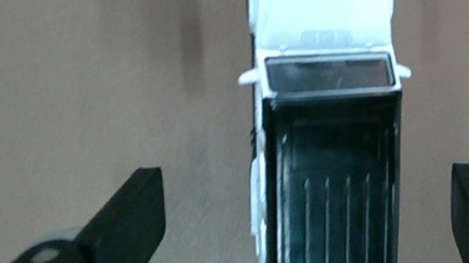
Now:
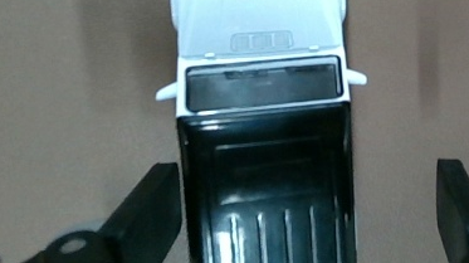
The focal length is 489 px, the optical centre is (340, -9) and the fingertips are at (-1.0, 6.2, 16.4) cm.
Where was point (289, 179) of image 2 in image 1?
[351, 152]
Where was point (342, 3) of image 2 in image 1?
[391, 8]
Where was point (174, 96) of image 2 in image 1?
[255, 80]
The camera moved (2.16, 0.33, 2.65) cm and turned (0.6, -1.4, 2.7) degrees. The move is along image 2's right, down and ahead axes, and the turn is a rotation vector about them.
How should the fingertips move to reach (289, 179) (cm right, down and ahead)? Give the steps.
Match in image 1: (351, 152)
Lens distortion: small
Corrected for the turn = (351, 152) rotated by (-0.6, 1.4, -2.7) degrees = (371, 157)
Disparity in x = 371 - 289 = 82 px
Pixels from centre = 371 - 340 = 31 px
Depth = (focal length * move right - pixels from centre * move ahead) / disparity = (489 * 2.16 - 31 * 2.65) / 82 = (1056.24 - 82.15) / 82 = 974.09 / 82 = 11.9 cm
Right of the camera = (x - centre x) * depth / focal length = (289 - 340) * 11.9 / 489 = -1.2 cm
Down from the camera = (y - centre y) * depth / focal length = (179 - (-9)) * 11.9 / 489 = 4.6 cm
Offset = (right, down, depth) - fingertips = (-1.2, 4.6, 11.9) - (-1.0, 6.2, 16.4) = (-0.2, -1.6, -4.5) cm
Between the fingers? no
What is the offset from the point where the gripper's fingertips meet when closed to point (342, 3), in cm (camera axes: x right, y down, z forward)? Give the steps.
Match in image 1: (391, 8)
Lens distortion: small
Corrected for the turn = (391, 8) rotated by (-0.6, 1.4, -2.7) degrees = (404, 10)
Disparity in x = 404 - 342 = 62 px
Pixels from centre = 404 - 340 = 64 px
Depth = (focal length * move right - pixels from centre * move ahead) / disparity = (489 * 2.16 - 64 * 2.65) / 62 = (1056.24 - 169.6) / 62 = 886.64 / 62 = 14.3 cm
Right of the camera = (x - centre x) * depth / focal length = (342 - 340) * 14.3 / 489 = 0.1 cm
Down from the camera = (y - centre y) * depth / focal length = (3 - (-9)) * 14.3 / 489 = 0.4 cm
Offset = (right, down, depth) - fingertips = (0.1, 0.4, 14.3) - (-1.0, 6.2, 16.4) = (1.1, -5.8, -2.1) cm
Between the fingers? no
